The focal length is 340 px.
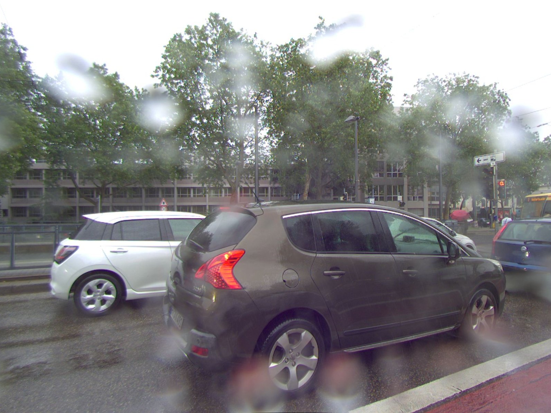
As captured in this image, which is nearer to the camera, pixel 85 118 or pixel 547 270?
pixel 547 270

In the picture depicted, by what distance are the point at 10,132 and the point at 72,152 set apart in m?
19.0

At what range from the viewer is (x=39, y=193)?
56058mm

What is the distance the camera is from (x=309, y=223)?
116 inches

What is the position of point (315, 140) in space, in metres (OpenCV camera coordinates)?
(4.30, -6.67, 35.82)

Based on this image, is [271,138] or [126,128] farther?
[126,128]

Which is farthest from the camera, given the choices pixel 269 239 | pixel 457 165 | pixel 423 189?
pixel 423 189

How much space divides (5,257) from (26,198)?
64.8 meters

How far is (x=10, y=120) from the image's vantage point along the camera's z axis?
25861 millimetres

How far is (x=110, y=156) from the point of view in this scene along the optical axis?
46058 millimetres

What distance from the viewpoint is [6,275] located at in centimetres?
695

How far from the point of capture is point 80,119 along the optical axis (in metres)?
43.6

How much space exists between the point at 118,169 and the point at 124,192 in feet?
54.4

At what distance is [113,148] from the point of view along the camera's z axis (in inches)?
1823

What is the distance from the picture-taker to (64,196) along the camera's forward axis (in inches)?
2319

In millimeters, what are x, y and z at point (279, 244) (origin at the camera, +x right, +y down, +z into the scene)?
(40, 307, 2821)

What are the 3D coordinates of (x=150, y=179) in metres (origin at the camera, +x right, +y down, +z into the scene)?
(-20.26, -4.25, 56.60)

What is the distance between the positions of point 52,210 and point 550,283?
2535 inches

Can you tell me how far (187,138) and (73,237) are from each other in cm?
3107

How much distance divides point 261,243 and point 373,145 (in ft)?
156

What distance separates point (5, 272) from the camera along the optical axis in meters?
7.11

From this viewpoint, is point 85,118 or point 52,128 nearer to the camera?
point 52,128

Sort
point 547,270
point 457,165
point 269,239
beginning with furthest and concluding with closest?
point 457,165, point 547,270, point 269,239
